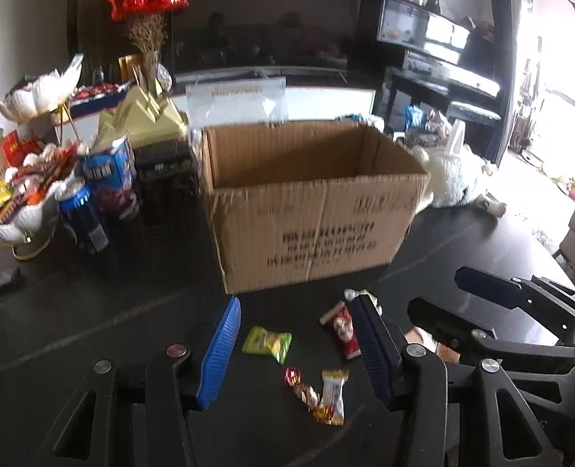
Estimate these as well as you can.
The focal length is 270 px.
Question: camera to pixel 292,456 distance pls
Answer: 0.177 meters

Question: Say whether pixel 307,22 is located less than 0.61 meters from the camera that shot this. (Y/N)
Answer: N

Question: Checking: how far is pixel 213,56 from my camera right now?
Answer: 1.292 meters

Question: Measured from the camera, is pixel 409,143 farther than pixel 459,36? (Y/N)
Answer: N

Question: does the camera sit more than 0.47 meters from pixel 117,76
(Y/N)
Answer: Y

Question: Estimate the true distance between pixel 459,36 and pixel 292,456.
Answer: 2.501 meters

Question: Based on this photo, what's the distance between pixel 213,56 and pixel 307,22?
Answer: 0.624 meters

